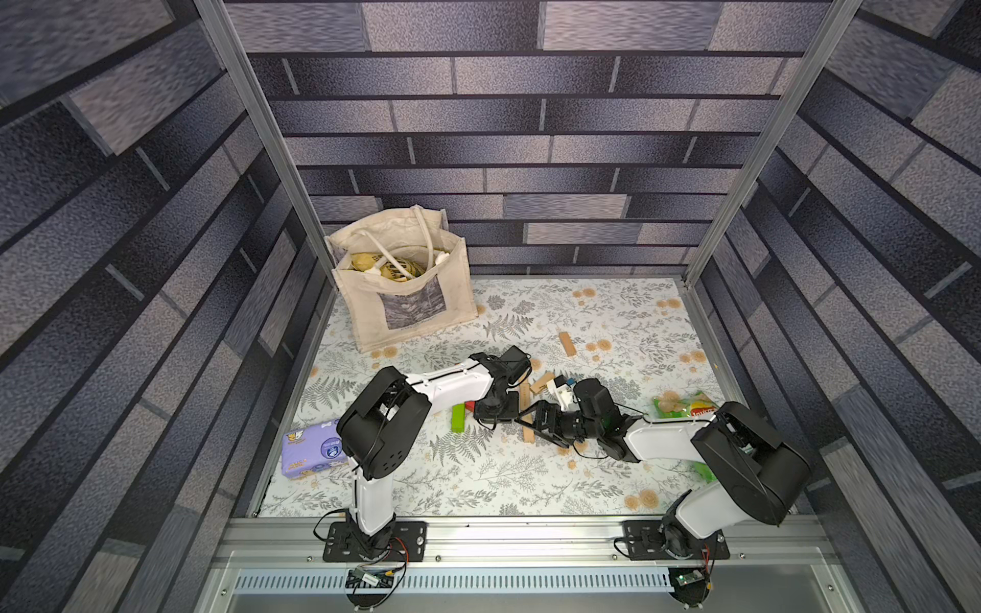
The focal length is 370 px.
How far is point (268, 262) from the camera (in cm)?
90.7
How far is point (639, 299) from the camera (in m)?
1.18
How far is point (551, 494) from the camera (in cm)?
81.5
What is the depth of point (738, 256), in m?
1.04
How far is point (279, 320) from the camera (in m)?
0.95
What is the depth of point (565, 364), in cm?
102.8
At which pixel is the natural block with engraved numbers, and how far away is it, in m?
(526, 393), 0.961 m
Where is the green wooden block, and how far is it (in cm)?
(458, 411), 91.4 cm
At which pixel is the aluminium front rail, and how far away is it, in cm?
(498, 540), 77.3 cm
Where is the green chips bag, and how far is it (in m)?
(668, 404), 0.880 m
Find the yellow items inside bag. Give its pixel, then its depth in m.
(361, 262), 0.923 m
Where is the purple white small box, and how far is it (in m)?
(304, 451), 0.824 m
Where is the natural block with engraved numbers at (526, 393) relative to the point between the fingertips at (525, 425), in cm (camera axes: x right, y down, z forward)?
0.9, -5.6, 9.1
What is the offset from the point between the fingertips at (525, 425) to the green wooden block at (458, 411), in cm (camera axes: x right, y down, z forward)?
-16.2, -2.1, 4.4
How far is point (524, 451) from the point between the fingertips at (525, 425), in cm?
6.4
